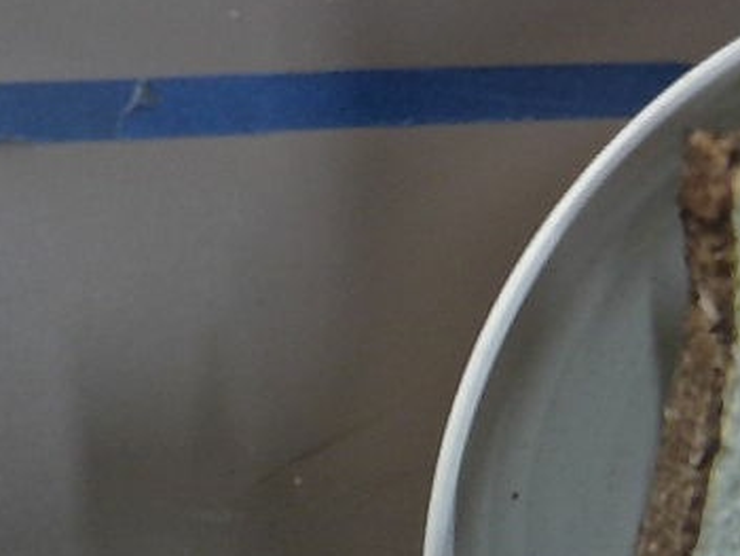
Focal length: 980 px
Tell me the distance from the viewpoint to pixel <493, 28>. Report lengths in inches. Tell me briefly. From the viewpoint of this photo, pixel <493, 28> is 6.9 inches away.
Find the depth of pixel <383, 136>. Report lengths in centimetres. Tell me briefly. From where the picture was taken, pixel <383, 136> is about 17.2 centimetres away.
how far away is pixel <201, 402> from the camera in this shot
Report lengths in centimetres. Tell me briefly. From where the picture was taken, pixel <201, 402> is about 17.1 centimetres away.
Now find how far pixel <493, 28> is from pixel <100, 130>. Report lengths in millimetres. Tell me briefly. In the real scene, pixel <100, 130> and pixel <493, 28> are separated by 70 millimetres, point to point.
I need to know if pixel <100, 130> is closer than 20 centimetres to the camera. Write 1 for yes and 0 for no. 1
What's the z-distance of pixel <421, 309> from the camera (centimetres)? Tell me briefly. The range from the camera to pixel <421, 309> is 17.8 centimetres.
